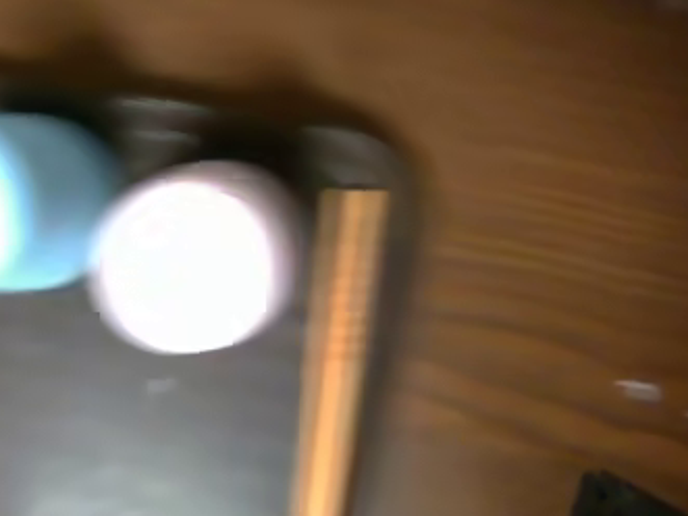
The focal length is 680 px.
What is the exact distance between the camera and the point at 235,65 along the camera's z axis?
0.289 metres

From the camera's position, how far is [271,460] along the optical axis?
11.86 inches

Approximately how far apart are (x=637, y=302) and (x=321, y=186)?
14.3cm

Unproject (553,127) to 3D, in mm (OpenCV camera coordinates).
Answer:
(85, -54, 303)

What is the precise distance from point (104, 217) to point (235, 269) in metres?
0.089

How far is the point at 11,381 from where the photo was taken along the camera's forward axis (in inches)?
11.35

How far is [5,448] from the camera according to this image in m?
0.290

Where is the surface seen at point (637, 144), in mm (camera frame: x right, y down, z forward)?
(119, -47, 306)

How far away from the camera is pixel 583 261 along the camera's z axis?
0.308 metres

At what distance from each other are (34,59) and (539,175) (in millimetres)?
224

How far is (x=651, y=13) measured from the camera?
0.302 m

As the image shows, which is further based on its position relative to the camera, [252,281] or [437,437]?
[437,437]

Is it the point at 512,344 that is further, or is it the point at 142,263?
the point at 512,344

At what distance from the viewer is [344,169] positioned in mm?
294

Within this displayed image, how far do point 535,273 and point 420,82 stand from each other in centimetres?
9.5

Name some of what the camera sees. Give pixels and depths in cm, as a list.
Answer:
- chopsticks (327, 413): 30.1 cm

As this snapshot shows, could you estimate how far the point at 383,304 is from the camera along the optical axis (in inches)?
11.89

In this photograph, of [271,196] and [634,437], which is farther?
[634,437]
